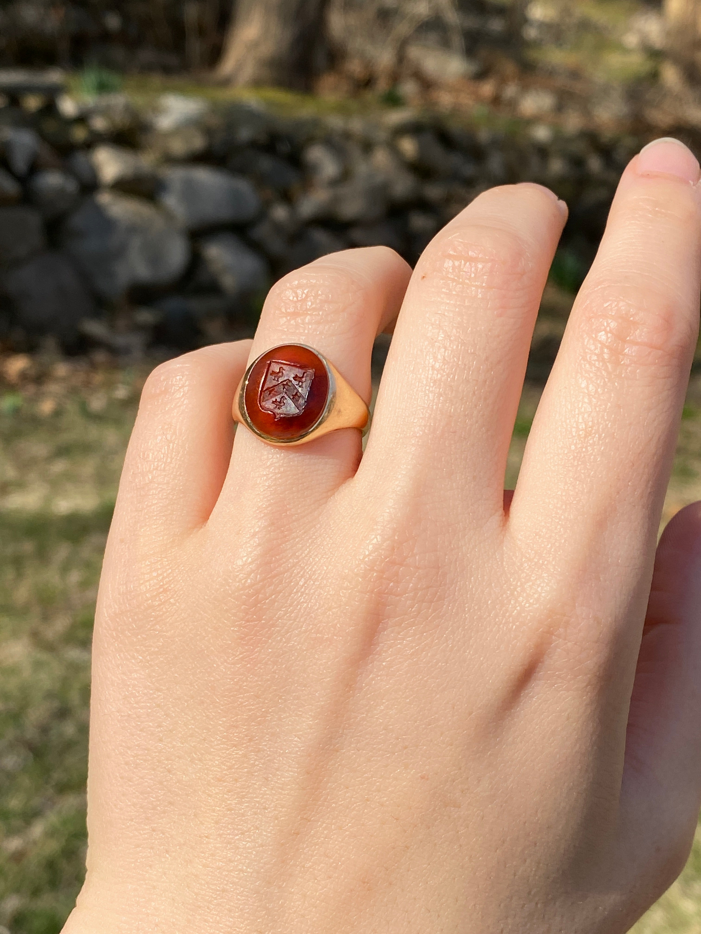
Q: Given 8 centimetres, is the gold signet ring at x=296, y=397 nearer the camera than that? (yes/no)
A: no
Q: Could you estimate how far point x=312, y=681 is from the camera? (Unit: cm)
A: 19 centimetres
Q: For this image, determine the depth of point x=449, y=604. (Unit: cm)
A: 18 centimetres
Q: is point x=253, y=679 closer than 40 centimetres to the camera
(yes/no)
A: yes
